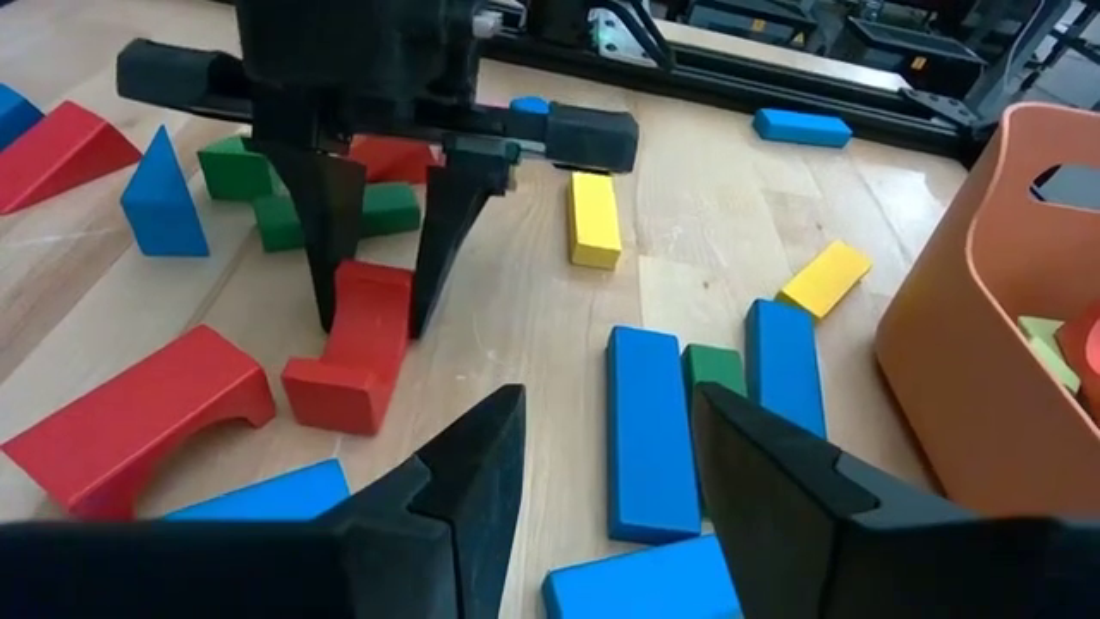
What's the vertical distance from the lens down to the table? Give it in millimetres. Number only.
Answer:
188
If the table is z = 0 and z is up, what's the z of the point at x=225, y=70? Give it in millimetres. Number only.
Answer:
86
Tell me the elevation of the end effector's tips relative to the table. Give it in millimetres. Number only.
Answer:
100
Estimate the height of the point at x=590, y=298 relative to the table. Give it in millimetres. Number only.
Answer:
0
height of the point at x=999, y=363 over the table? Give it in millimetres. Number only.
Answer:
63
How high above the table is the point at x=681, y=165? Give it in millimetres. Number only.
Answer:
0
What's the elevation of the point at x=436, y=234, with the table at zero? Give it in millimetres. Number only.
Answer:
48
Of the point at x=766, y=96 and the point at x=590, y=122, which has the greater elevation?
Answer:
point at x=590, y=122
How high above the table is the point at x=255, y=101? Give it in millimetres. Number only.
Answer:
80
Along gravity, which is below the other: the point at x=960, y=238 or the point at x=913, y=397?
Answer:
point at x=913, y=397
